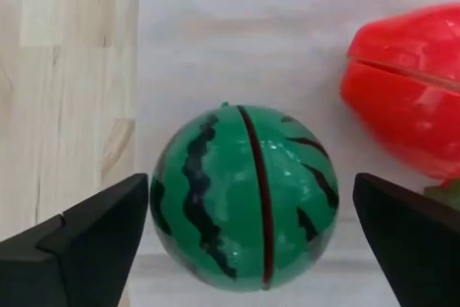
Compute the lateral displacement of the toy watermelon at column 245, row 196 from the center of the fingertips. Use m.
Answer: Probably 0.005 meters left.
